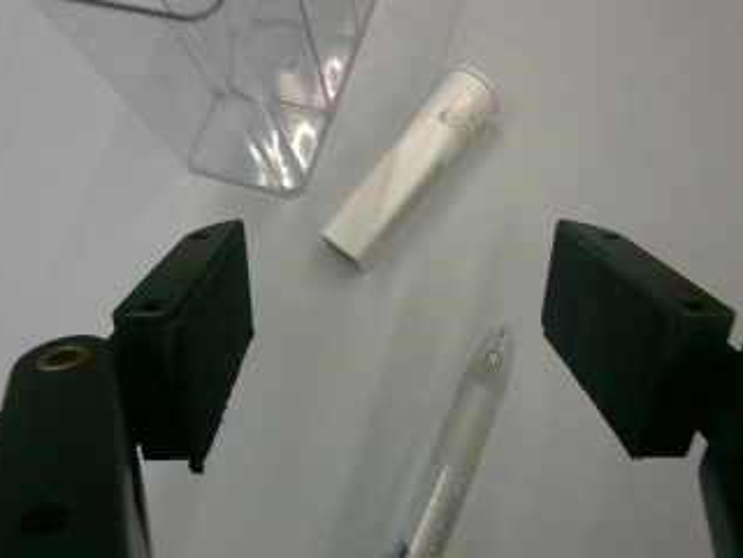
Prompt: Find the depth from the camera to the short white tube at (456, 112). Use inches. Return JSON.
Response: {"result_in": 7.8}

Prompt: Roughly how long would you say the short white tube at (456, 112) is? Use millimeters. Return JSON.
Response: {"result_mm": 88}

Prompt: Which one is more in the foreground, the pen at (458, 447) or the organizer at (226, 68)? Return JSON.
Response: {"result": "organizer"}

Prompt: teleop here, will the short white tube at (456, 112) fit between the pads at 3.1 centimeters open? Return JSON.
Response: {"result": true}

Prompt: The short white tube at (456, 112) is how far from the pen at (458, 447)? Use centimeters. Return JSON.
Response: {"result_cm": 12.8}

